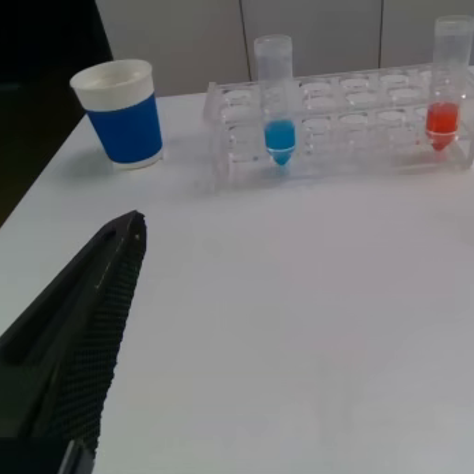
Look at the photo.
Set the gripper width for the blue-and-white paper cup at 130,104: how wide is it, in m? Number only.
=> 0.063
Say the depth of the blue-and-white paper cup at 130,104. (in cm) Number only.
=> 41.6
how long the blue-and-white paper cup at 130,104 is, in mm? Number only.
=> 105
